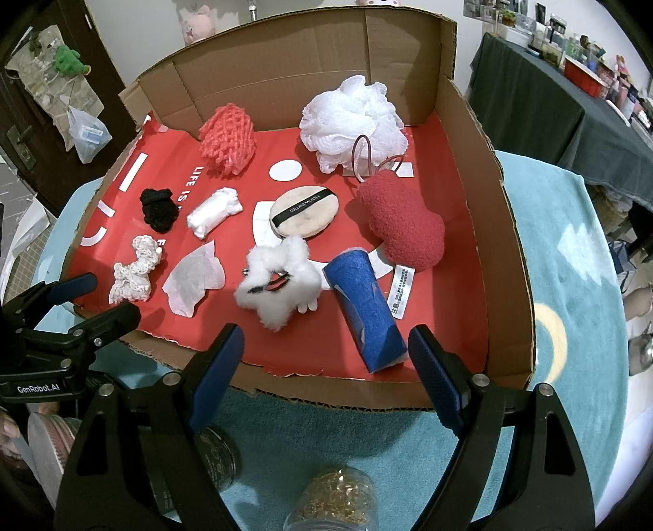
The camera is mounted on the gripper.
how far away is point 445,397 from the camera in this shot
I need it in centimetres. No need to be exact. The camera is 7 cm from point 445,397.
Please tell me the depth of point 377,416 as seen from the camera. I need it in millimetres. The camera is 128 mm from point 377,416.
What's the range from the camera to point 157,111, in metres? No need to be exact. About 0.24 m.
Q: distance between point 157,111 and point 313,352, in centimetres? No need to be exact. They're about 35 cm apart.
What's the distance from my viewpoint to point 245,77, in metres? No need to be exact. Somewhere near 0.21 m.
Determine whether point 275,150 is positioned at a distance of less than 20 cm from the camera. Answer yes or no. no
